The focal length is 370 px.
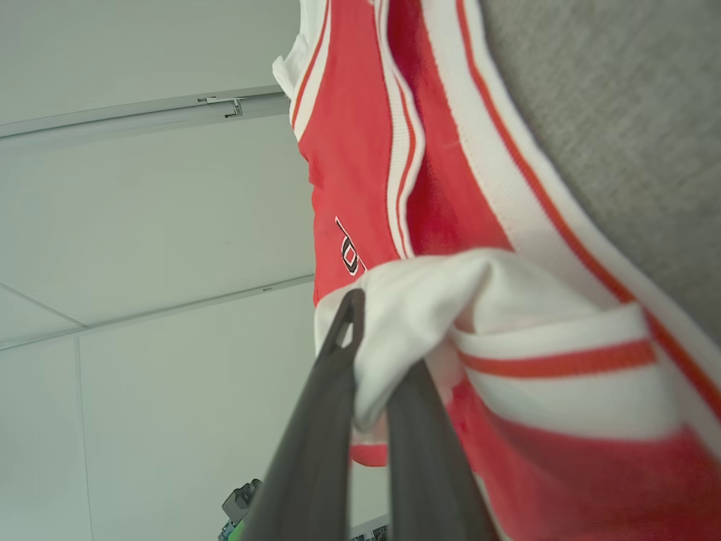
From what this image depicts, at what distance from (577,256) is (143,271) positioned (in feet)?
3.446

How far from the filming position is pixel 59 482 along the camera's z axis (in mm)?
950

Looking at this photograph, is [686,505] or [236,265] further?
[236,265]

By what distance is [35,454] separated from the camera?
95.7 centimetres

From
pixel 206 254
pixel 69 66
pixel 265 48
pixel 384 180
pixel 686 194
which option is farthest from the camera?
pixel 206 254

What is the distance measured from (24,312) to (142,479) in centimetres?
54.1

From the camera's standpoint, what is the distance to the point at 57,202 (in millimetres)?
655

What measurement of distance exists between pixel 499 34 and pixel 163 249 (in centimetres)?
95.7

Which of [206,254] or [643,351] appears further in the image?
[206,254]

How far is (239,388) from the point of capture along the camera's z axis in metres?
1.139

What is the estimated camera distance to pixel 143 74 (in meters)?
0.560

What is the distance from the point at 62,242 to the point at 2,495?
29.07 inches

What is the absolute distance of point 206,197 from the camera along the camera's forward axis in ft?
2.617

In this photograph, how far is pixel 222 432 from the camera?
1.085 meters

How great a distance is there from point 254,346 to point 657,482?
1.212m

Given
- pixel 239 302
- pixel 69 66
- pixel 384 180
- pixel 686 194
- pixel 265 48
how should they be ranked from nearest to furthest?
pixel 686 194 → pixel 384 180 → pixel 69 66 → pixel 265 48 → pixel 239 302

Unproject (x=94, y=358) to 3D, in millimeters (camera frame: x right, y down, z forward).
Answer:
(-780, 257, 1066)

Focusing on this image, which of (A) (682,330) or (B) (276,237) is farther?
(B) (276,237)

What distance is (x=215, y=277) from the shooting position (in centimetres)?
110.3

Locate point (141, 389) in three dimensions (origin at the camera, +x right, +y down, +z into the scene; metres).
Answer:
(-0.640, 0.349, 1.071)

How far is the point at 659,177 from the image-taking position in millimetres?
61

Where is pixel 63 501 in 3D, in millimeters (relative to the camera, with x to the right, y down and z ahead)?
(-783, 610, 936)
